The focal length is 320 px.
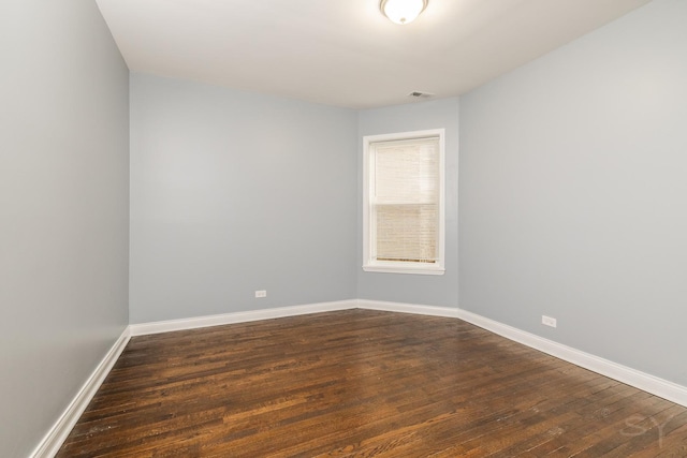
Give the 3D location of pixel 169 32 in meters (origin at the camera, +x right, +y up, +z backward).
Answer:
(-1.44, 1.62, -2.67)

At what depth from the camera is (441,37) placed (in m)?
2.72

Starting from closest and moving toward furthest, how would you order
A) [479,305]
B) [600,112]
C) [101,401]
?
[101,401], [600,112], [479,305]

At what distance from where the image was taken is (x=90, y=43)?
2236 mm

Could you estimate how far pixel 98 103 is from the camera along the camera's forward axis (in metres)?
2.40

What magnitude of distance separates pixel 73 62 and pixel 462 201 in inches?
150

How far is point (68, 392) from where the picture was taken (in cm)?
185

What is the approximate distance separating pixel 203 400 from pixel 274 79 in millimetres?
3129

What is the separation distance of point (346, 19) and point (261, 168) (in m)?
2.02

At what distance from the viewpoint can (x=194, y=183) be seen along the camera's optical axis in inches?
144

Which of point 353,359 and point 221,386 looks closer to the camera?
point 221,386

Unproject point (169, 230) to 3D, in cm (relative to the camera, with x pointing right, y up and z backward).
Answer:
(-191, -1, -354)

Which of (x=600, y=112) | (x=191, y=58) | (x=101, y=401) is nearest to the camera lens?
(x=101, y=401)

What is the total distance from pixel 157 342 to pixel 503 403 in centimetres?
310

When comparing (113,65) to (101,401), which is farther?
(113,65)

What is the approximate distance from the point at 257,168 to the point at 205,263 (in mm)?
1271

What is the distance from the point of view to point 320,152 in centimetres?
431

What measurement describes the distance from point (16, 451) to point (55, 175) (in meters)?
1.27

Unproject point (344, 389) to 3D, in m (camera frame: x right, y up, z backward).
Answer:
(0.00, -1.15, -2.31)

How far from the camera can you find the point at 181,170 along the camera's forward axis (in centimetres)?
359

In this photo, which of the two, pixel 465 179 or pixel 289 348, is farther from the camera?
pixel 465 179

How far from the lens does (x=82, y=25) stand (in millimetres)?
2076

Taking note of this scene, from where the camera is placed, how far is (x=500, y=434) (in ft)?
5.99
